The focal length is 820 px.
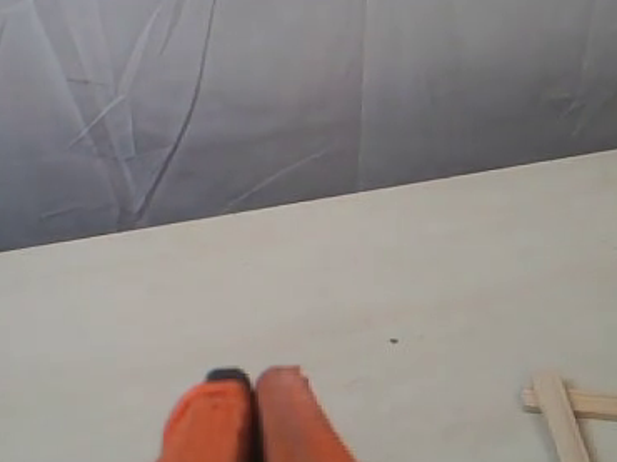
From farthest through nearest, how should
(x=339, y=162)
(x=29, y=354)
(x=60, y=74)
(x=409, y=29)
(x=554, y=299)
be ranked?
1. (x=339, y=162)
2. (x=409, y=29)
3. (x=60, y=74)
4. (x=554, y=299)
5. (x=29, y=354)

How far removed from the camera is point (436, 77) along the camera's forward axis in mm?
870

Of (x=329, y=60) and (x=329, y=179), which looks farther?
(x=329, y=179)

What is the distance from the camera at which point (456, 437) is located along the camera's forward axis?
542mm

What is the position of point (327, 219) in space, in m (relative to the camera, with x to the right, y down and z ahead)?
(0.017, -0.011, 0.744)

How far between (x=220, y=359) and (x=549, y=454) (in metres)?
0.226

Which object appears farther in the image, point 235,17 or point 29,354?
point 235,17

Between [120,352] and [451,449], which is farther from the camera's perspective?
[120,352]

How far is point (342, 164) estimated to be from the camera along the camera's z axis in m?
0.911

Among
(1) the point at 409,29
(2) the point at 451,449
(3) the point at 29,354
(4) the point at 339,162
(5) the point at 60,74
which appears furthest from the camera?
(4) the point at 339,162

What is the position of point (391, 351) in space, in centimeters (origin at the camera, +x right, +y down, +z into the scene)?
(5.9, 8.7, 60.5)

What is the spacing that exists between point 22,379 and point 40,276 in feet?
0.391

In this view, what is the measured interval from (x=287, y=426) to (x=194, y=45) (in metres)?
0.717

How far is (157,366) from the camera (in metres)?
0.584

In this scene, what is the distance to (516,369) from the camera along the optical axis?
1.952ft

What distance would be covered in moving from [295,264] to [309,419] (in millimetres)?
588

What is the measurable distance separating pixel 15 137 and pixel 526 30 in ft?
1.735

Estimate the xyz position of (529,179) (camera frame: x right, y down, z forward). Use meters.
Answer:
(0.211, -0.050, 0.808)

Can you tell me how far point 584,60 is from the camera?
2.972ft

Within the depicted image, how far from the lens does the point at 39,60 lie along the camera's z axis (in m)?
0.749

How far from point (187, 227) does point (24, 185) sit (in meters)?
0.216

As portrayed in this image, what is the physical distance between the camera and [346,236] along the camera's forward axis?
72.3 centimetres

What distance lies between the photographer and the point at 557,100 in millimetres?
932
